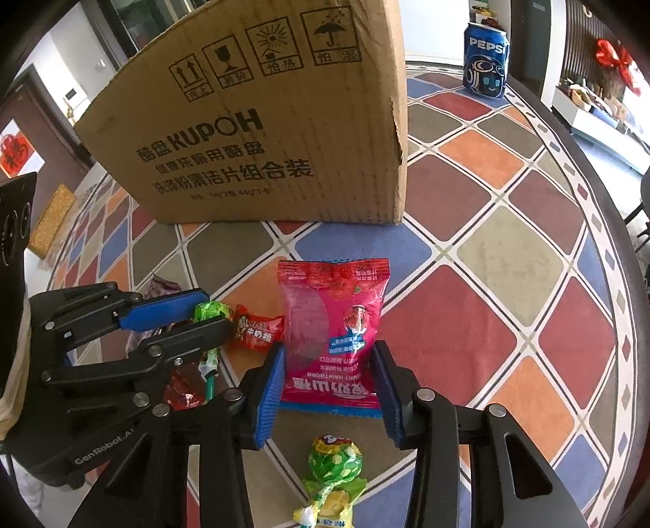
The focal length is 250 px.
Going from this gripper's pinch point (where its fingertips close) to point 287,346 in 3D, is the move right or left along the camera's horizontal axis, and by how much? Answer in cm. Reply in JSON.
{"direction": "left", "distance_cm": 2.0}

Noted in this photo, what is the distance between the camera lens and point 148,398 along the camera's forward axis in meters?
0.068

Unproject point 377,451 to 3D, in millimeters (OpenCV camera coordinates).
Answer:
(25, 87, 105)

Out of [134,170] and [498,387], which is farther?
[134,170]

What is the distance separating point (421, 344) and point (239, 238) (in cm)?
14.8

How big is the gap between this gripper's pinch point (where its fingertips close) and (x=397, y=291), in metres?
0.050

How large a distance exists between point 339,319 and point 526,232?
0.148 m

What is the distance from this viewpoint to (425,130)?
0.200 metres

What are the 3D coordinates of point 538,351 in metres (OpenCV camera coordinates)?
(0.122, 0.041, 0.104)

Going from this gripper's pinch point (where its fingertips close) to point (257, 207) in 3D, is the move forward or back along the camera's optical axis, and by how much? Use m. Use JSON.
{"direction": "forward", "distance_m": 0.035}

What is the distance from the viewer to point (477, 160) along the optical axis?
17.2 centimetres

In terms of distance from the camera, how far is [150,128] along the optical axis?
0.098 metres

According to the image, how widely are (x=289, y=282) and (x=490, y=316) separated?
113 mm

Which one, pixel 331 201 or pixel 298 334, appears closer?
pixel 298 334

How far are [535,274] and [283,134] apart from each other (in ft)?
0.558

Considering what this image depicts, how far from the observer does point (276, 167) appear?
0.124m

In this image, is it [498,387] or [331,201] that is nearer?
[498,387]

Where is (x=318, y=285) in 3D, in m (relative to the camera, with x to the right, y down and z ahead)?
(-0.005, 0.002, 0.113)

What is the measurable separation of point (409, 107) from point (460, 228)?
180 mm

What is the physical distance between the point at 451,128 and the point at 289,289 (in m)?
0.227

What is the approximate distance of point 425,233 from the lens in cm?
15.2

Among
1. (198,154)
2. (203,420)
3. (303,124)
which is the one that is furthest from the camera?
(198,154)

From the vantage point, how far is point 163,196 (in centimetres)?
16.5

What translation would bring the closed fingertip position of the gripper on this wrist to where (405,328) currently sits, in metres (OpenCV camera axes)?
(0.041, -0.010, 0.001)

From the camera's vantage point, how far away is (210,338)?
0.119 meters

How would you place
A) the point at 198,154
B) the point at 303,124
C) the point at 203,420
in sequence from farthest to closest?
the point at 198,154 > the point at 303,124 > the point at 203,420

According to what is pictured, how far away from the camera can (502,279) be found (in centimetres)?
12.7
